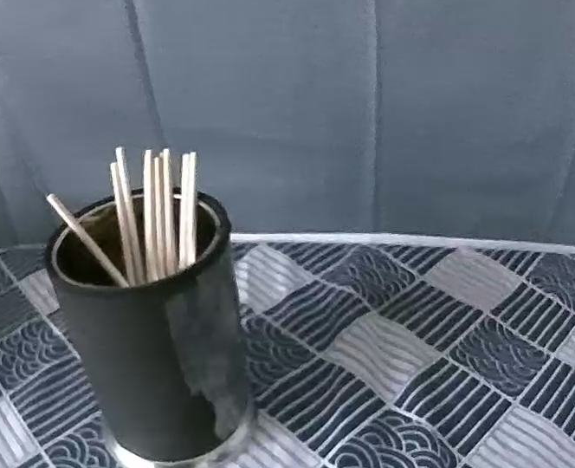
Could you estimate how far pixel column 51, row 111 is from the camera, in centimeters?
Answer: 49.2 cm
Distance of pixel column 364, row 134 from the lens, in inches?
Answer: 19.5 in
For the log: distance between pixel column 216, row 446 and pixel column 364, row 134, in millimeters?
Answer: 309 mm
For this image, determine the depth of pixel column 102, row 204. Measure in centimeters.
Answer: 32.7 cm
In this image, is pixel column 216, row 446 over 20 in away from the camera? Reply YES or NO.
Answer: NO
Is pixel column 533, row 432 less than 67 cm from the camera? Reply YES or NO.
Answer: YES
